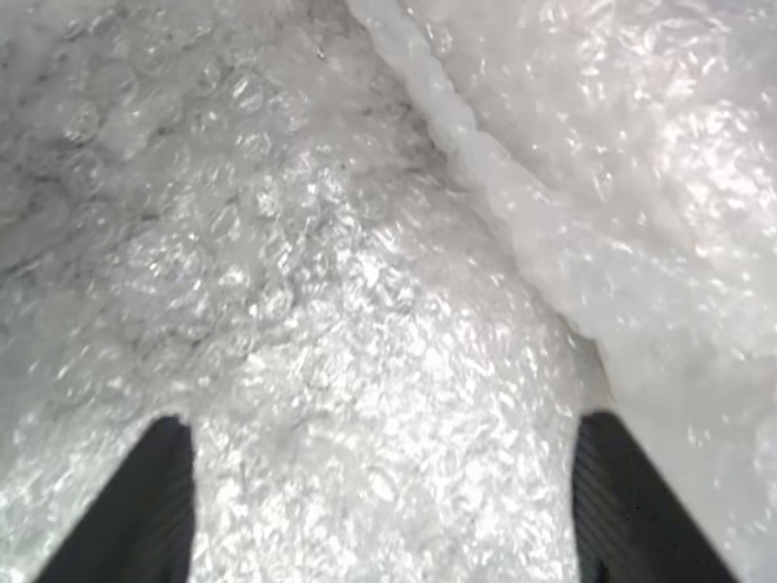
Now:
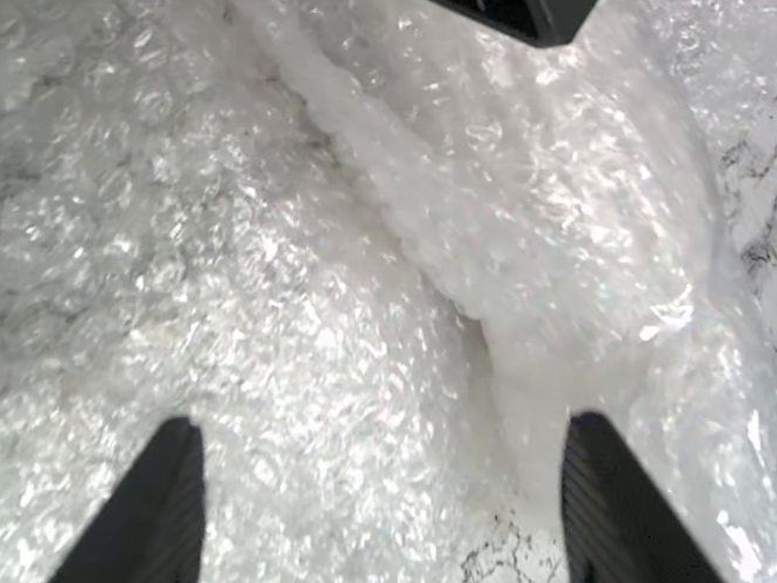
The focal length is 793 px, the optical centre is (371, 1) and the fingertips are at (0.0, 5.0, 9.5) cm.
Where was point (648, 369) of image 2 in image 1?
[774, 389]
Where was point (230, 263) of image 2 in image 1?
[335, 289]
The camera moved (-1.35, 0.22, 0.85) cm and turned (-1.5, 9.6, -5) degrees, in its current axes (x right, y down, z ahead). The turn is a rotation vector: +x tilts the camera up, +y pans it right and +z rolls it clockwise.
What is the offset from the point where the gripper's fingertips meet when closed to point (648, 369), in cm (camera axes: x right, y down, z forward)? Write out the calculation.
Same point in image 1: (774, 389)
Lens distortion: small
Corrected for the turn = (774, 389) rotated by (1.5, -9.6, 5) degrees = (584, 366)
Parallax in x = 584 − 648 = -64 px
Pixels from centre = 584 − 371 = 213 px
Depth = (focal length × move right − pixels from centre × move ahead) ÷ parallax = (793 × (-1.35) − 213 × 0.85) ÷ (-64) = (-1070.55 − 181.05) ÷ (-64) = -1251.6 ÷ (-64) = 19.6 cm
Right of the camera ≈ 6.8 cm
Down from the camera ≈ 8.5 cm
Offset = (right, down, depth) − fingertips = (6.8, 8.5, 19.6) − (0.0, 5.0, 9.5) = (6.8, 3.5, 10.1) cm
Would the fingertips close on that exact spot? no
